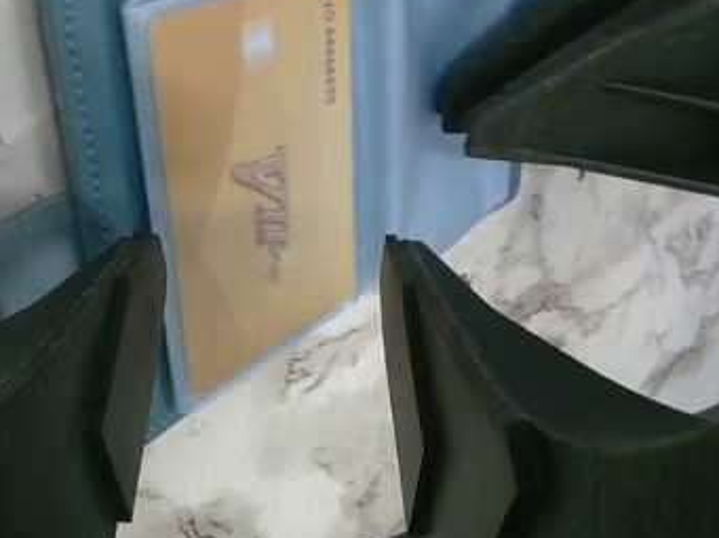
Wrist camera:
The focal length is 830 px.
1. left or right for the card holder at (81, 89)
left
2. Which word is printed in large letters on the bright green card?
The card is gold, not green; it says VIP.
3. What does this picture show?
Dark gripper fingers are positioned around a blue holder with a gold-coloured card in it, on a marble-patterned surface.
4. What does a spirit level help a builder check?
It shows whether a surface is perfectly horizontal or vertical.
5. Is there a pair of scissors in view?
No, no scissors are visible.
